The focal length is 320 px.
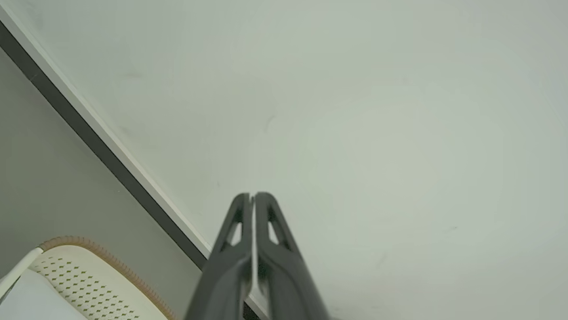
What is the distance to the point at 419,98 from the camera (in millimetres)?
587

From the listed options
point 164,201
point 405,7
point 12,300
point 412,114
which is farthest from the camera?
point 164,201

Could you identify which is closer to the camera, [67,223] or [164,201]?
[67,223]

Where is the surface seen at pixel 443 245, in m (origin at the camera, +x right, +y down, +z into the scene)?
(0.352, 0.190, 0.740)

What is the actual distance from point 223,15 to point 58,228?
1.512 feet

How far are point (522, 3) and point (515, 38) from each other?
50 mm

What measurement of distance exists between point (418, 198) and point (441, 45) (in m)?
0.298

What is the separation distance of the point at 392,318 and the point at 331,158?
1.698ft

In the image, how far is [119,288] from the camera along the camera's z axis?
0.441 meters

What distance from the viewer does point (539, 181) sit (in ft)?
2.151

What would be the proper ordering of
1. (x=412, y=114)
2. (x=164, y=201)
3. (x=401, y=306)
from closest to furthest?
(x=412, y=114), (x=164, y=201), (x=401, y=306)

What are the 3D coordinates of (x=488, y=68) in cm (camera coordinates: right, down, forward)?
(33.1, -14.9, 56.1)

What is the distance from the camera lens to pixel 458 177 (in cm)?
65.9

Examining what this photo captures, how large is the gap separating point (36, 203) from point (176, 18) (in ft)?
1.297

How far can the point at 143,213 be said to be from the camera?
71.3 centimetres

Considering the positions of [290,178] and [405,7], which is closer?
[405,7]

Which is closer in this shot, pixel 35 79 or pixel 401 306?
pixel 35 79

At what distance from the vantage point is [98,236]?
57.7cm

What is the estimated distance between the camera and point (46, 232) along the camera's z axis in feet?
1.596

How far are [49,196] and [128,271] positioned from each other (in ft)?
0.769

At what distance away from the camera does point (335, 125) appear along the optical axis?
61.5 centimetres

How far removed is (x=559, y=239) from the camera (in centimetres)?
71.7

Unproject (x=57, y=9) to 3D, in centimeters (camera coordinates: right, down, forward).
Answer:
(-39.6, -26.6, 52.4)
